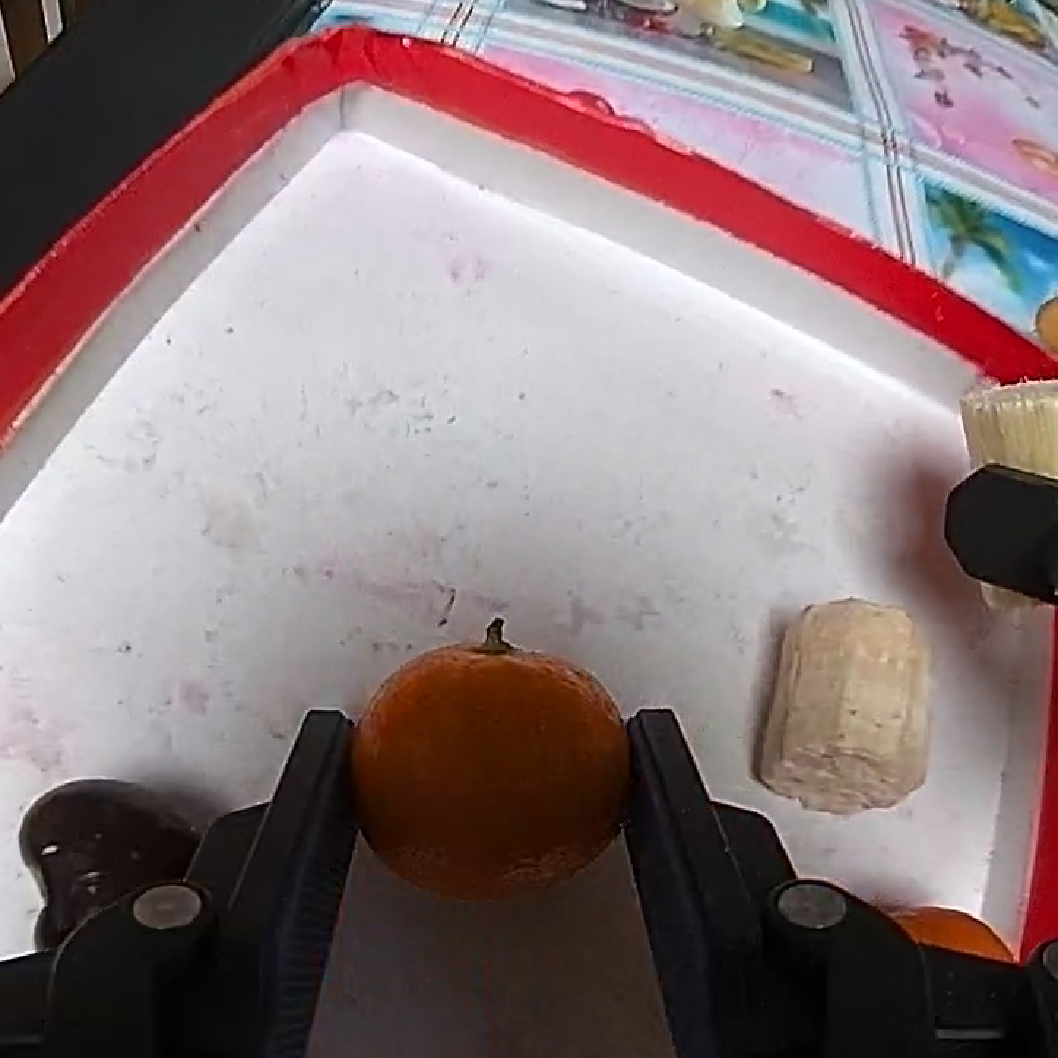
<question>Looking at the frame, which way is the brownish round fruit at x=487, y=756 from the red-rimmed white plastic tray at x=414, y=347, up or down?</question>
<answer>Down</answer>
<question>The pale cut sugarcane chunk at x=843, y=743 stays where it is. Does the red-rimmed white plastic tray at x=414, y=347 need to move up or down in the image to get there?</question>
<answer>Down</answer>
<question>If the brownish round fruit at x=487, y=756 were picked up and set down at the pale cut sugarcane chunk at x=843, y=743, which way would it have moved across the image: left or right?</question>
<answer>Right</answer>
<question>Relative position in the image: is the pale cut sugarcane chunk at x=843, y=743 right or left of the red-rimmed white plastic tray at x=414, y=347?</question>
<answer>Right</answer>
